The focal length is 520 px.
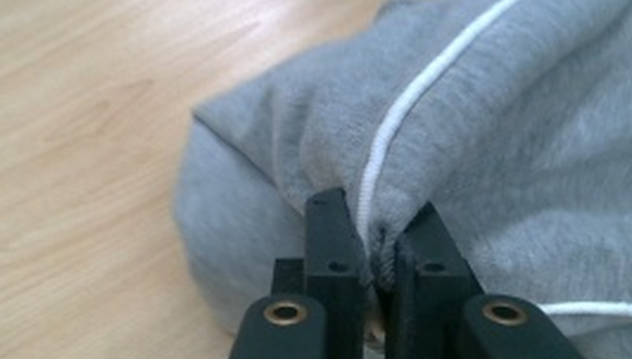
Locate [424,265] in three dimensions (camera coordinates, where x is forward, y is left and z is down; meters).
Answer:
(0.079, -0.017, 0.013)

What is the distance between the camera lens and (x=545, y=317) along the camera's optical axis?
7.0cm

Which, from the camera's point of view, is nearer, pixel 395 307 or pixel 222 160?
pixel 395 307

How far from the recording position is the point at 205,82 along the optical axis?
0.273m

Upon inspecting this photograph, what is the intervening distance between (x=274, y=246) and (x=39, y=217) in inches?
5.22

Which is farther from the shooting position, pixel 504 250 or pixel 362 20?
pixel 362 20

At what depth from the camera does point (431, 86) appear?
0.322ft

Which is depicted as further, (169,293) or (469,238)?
(169,293)

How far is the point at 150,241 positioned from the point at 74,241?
33mm

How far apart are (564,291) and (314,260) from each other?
0.185ft

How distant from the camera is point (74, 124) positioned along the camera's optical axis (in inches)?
10.17

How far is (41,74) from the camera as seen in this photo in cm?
28.3

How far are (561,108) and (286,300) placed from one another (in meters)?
0.075

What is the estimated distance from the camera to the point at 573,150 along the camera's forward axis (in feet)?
0.395

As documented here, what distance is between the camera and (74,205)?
8.92 inches

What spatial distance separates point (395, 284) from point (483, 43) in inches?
2.02

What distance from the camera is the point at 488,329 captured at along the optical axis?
0.067 m

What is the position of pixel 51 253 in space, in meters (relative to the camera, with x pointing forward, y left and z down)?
(0.212, 0.111, 0.031)

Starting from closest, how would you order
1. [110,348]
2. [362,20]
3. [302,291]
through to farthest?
[302,291]
[110,348]
[362,20]

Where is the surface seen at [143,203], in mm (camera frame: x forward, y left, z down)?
(225, 76, 11)

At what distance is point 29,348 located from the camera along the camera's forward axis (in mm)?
186

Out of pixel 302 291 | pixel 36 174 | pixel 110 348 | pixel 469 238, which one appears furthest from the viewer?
pixel 36 174
